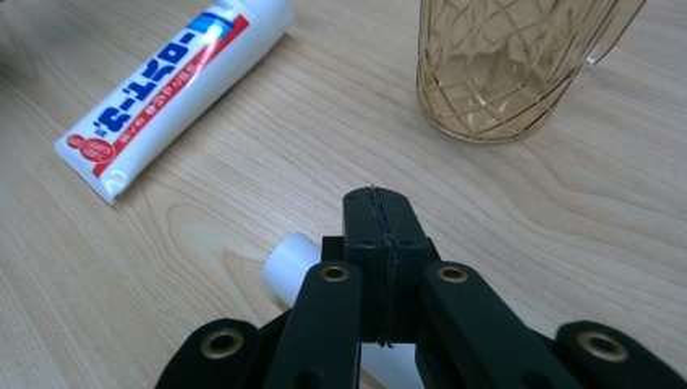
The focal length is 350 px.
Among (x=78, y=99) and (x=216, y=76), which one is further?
(x=78, y=99)

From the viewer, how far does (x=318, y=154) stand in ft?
0.604

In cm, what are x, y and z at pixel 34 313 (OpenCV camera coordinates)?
(-13.7, 5.3, 15.6)

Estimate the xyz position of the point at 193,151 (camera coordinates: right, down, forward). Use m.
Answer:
(-0.083, -0.024, 0.195)

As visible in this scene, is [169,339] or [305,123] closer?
[169,339]

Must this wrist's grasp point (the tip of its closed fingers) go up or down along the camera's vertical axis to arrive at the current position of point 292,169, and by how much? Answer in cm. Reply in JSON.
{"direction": "up", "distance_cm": 1.9}

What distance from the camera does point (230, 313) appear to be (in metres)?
0.147

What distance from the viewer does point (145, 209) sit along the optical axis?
0.178 meters

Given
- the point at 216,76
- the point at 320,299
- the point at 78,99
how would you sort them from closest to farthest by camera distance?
the point at 320,299
the point at 216,76
the point at 78,99

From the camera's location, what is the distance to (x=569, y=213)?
0.153 meters

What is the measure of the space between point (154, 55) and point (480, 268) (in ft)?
0.656

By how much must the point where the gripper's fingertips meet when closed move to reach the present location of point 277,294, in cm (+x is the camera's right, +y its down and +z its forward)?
(-3.5, 3.3, 2.8)

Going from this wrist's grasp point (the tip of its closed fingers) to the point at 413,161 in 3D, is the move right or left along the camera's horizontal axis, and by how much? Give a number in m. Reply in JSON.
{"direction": "right", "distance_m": 0.027}

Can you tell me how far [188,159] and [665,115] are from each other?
245 mm

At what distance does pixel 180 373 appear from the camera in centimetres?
5.0

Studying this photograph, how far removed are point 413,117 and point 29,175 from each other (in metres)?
0.219

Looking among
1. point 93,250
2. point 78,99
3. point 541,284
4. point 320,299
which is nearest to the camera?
point 320,299

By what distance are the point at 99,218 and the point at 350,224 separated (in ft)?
0.512

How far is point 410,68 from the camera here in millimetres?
209

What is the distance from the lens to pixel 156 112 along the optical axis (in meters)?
0.181

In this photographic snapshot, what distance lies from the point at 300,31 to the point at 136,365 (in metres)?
0.213

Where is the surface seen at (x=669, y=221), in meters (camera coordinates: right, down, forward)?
(0.137, 0.011, 0.146)

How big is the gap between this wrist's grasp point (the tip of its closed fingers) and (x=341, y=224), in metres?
0.051

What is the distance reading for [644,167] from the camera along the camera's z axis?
160mm

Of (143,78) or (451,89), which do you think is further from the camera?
(143,78)

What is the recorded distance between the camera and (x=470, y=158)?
0.568 feet

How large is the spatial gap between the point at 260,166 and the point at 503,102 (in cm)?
12.0
